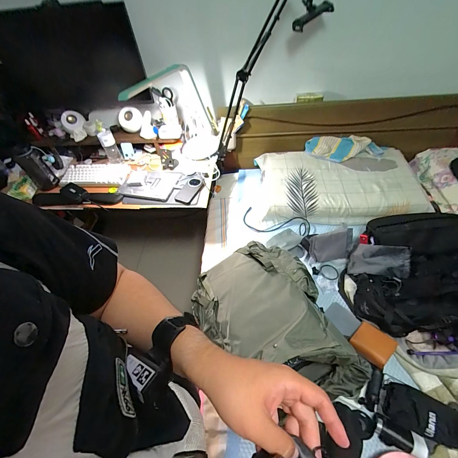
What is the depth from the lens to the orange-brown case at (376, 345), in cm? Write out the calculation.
Opposite edges: (355, 332), (391, 356)
Real span parallel to the image plane ≈ 13.0 cm
Span in the image = sqrt((391 - 355)^2 + (356 - 332)^2) = 43 px
Focal length ≈ 250 px
Depth = focal length * real span / span in the image = 250 * 13.0 / 43 = 75.6 cm
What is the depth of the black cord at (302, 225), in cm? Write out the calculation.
Opposite edges: (243, 217), (310, 230)
Real span parallel to the image plane ≈ 30.6 cm
Span in the image = sqrt((310 - 243)^2 + (230 - 217)^2) = 68 px
Depth = focal length * real span / span in the image = 250 * 30.6 / 68 = 112.5 cm
